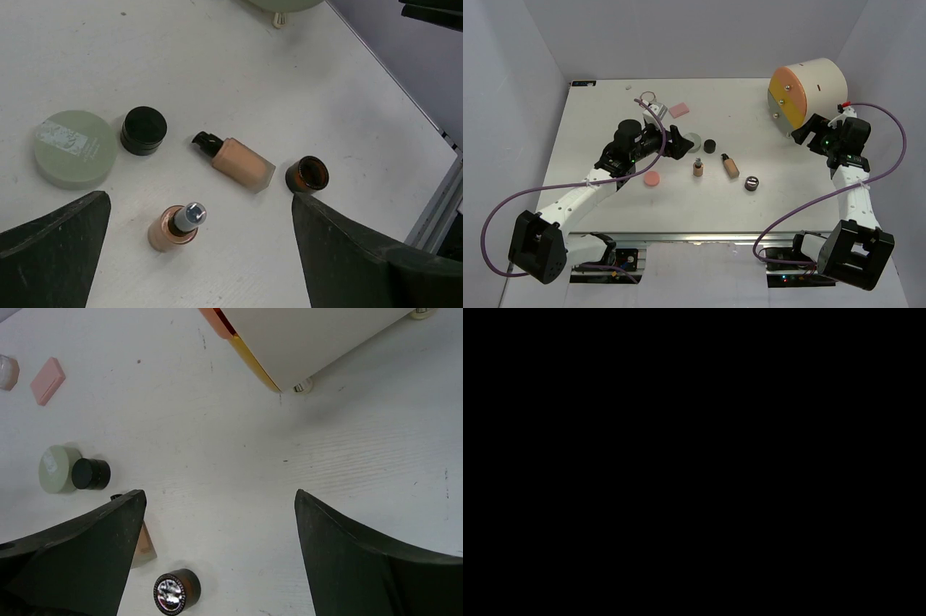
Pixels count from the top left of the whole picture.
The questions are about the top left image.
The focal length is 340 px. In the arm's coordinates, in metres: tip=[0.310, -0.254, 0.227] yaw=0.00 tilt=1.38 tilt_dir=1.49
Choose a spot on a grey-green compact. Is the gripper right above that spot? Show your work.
Grey-green compact: pixel (74, 147)
Spot straight below the gripper: (122, 271)
Gap right in the picture ≈ -0.063 m
Gap up in the picture ≈ 0.105 m
Picture right, in the arm's axes = (cos(yaw), sin(yaw)) = (cos(0.00), sin(0.00)) = (1.000, 0.000)
Picture up, in the arm's axes = (-sin(yaw), cos(yaw)) = (0.000, 1.000)
Move = gap right × picture right + gap up × picture up = -0.063 × (1.000, 0.000) + 0.105 × (0.000, 1.000) = (-0.063, 0.105) m
Goal = tip + move = (0.310, -0.254) + (-0.063, 0.105) = (0.247, -0.149) m
Distance to move = √((-0.063)² + 0.105²) = 0.122 m
Lined up (within 0.02 m)? 0.122 ≥ 0.02, so no
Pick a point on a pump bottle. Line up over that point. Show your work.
Pump bottle: pixel (176, 226)
Spot straight below the gripper: (122, 271)
Gap right in the picture ≈ 0.033 m
Gap up in the picture ≈ 0.031 m
Picture right, in the arm's axes = (cos(yaw), sin(yaw)) = (cos(0.00), sin(0.00)) = (1.000, 0.000)
Picture up, in the arm's axes = (-sin(yaw), cos(yaw)) = (0.000, 1.000)
Move = gap right × picture right + gap up × picture up = 0.033 × (1.000, 0.000) + 0.031 × (0.000, 1.000) = (0.033, 0.031) m
Goal = tip + move = (0.310, -0.254) + (0.033, 0.031) = (0.343, -0.223) m
Distance to move = √(0.033² + 0.031²) = 0.045 m
Lined up already (within 0.02 m)? 0.045 ≥ 0.02, so no
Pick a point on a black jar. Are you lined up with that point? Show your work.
Black jar: pixel (145, 131)
Spot straight below the gripper: (122, 271)
Gap right in the picture ≈ 0.001 m
Gap up in the picture ≈ 0.136 m
Picture right, in the arm's axes = (cos(yaw), sin(yaw)) = (cos(0.00), sin(0.00)) = (1.000, 0.000)
Picture up, in the arm's axes = (-sin(yaw), cos(yaw)) = (0.000, 1.000)
Move = gap right × picture right + gap up × picture up = 0.001 × (1.000, 0.000) + 0.136 × (0.000, 1.000) = (0.001, 0.136) m
Goal = tip + move = (0.310, -0.254) + (0.001, 0.136) = (0.311, -0.118) m
Distance to move = √(0.001² + 0.136²) = 0.136 m
Lined up (within 0.02 m)? 0.136 ≥ 0.02, so no
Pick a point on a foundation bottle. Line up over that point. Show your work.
Foundation bottle: pixel (235, 161)
Spot straight below the gripper: (122, 271)
Gap right in the picture ≈ 0.106 m
Gap up in the picture ≈ 0.123 m
Picture right, in the arm's axes = (cos(yaw), sin(yaw)) = (cos(0.00), sin(0.00)) = (1.000, 0.000)
Picture up, in the arm's axes = (-sin(yaw), cos(yaw)) = (0.000, 1.000)
Move = gap right × picture right + gap up × picture up = 0.106 × (1.000, 0.000) + 0.123 × (0.000, 1.000) = (0.106, 0.123) m
Goal = tip + move = (0.310, -0.254) + (0.106, 0.123) = (0.416, -0.131) m
Distance to move = √(0.106² + 0.123²) = 0.162 m
Lined up already (within 0.02 m)? 0.162 ≥ 0.02, so no
